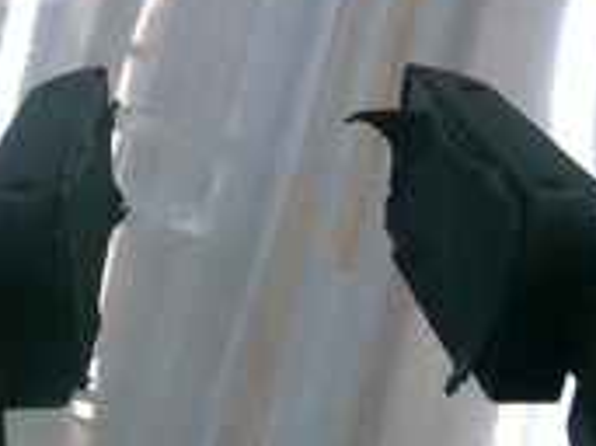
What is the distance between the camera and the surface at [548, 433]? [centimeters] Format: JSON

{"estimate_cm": 28}

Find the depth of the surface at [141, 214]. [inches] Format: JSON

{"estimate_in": 11}

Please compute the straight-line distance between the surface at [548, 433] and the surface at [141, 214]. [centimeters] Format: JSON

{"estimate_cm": 16}

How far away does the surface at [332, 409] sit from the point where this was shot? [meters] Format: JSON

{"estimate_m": 0.28}

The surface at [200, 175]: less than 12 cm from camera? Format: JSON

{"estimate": false}

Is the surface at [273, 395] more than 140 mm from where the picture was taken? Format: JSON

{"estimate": true}

